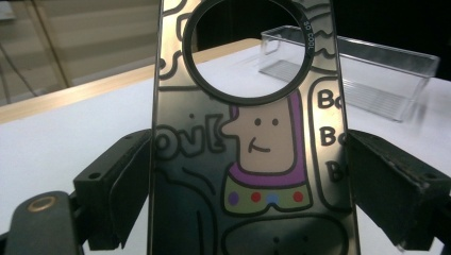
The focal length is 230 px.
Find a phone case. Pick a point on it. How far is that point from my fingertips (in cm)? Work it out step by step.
Where the fingertips would meet: at (246, 140), depth ≈ 11.2 cm
Phone case: at (251, 193), depth ≈ 7.6 cm
Forward = object depth - fingertip depth = 7.6 - 11.2 = -3.6 cm
Right of the fingertips ≈ -0.2 cm
Down from the fingertips ≈ 1.6 cm
Distance = sqrt(forward^2 + right^2 + down^2) = sqrt((-3.6)^2 + (-0.2)^2 + 1.6^2) = 3.9 cm
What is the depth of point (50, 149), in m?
0.252
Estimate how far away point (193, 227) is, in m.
0.075
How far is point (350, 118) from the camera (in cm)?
32.8
